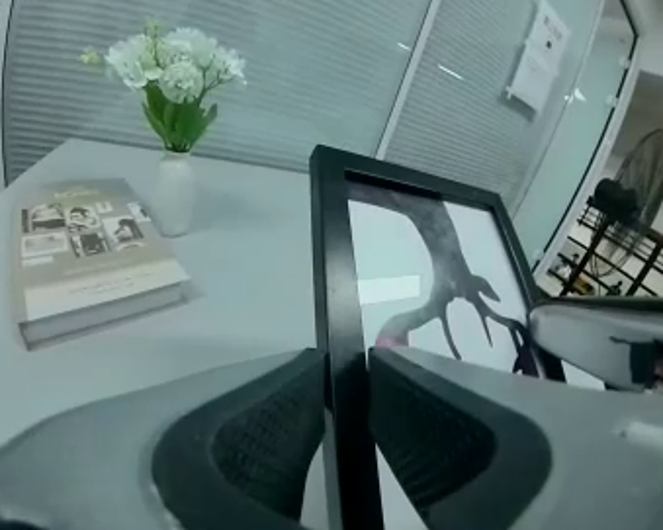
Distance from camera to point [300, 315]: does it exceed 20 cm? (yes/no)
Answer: yes
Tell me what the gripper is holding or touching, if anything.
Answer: The gripper is gripping the edge of a black picture frame.
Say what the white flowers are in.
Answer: The white flowers are in a white vase.
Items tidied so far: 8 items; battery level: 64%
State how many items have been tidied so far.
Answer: So far, 8 items have been tidied.
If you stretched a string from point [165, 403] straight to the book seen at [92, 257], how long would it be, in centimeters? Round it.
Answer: 30 cm
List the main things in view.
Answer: Book, vase of flowers, picture frame, table, gripper, blinds, paper notice
